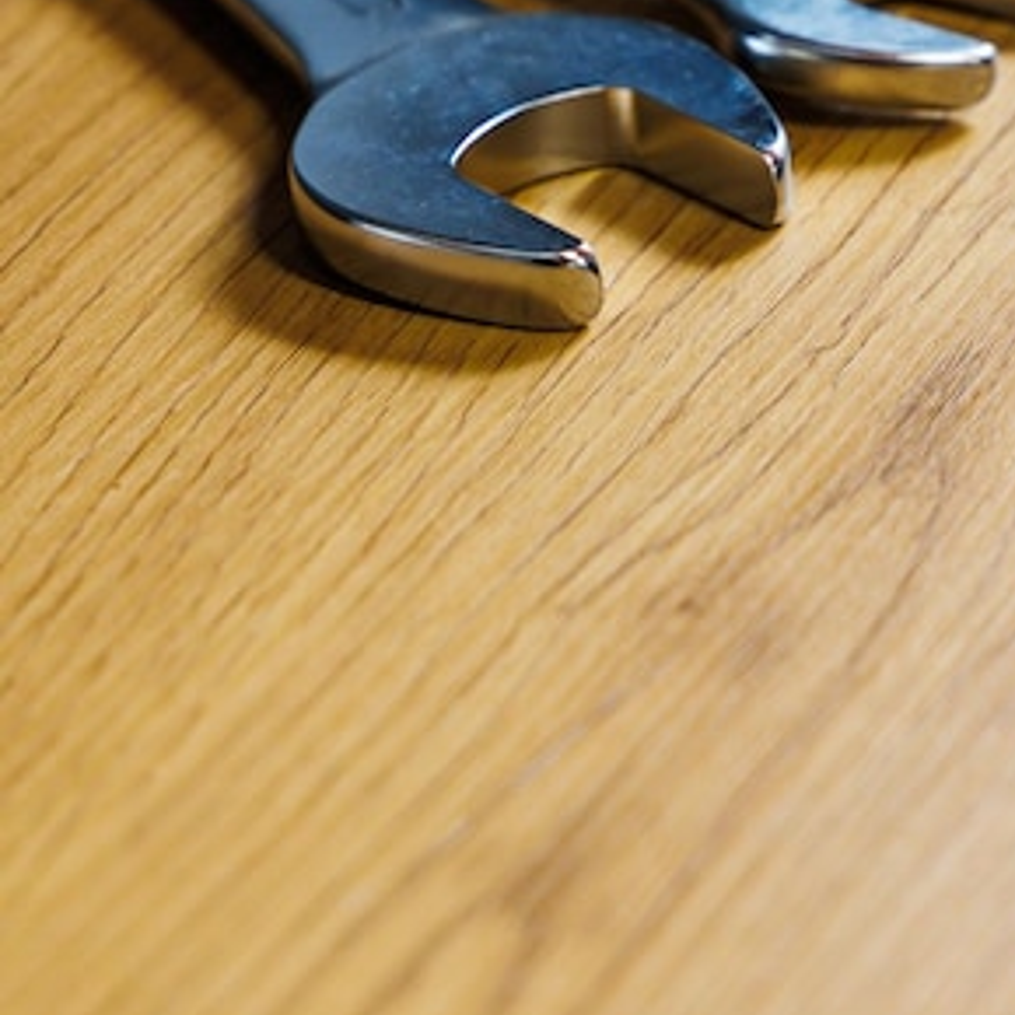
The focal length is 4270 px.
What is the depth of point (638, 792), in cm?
31.0
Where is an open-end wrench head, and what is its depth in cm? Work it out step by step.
Pixel: (512, 134)
Opposite edges: (295, 204), (768, 106)
Span in pixels = sqrt((768 - 295)^2 + (204 - 106)^2) = 483 px
Real span: about 3.9 cm
Depth = focal length * real span / span in pixels = 4270 * 3.9 / 483 = 34.5 cm
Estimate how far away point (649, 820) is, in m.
0.31
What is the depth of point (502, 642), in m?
0.32
